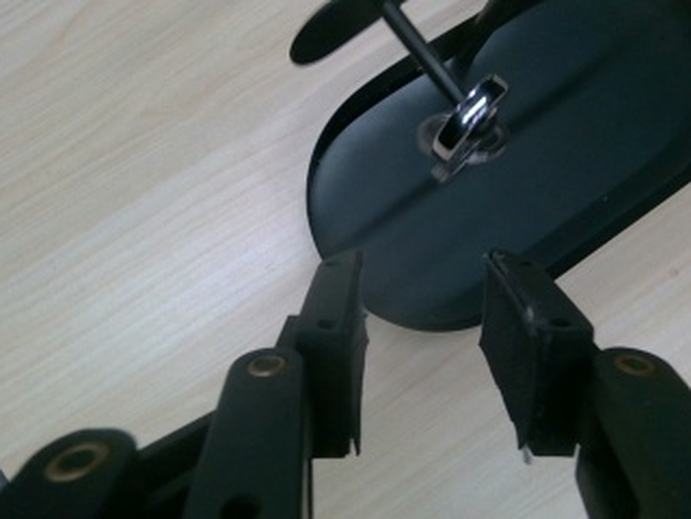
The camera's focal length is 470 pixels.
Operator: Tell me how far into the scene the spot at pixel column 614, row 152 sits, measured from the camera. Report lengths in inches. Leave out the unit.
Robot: 11.5
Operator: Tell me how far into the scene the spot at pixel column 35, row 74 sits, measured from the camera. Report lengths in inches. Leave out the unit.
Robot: 11.4
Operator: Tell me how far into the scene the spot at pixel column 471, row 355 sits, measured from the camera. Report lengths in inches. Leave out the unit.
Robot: 11.3
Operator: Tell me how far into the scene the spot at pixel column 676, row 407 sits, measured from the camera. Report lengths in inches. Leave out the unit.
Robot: 2.2
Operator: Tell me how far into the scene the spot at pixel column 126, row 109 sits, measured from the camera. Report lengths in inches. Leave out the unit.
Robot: 11.4
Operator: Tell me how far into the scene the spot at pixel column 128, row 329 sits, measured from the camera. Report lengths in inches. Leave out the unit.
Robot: 11.3
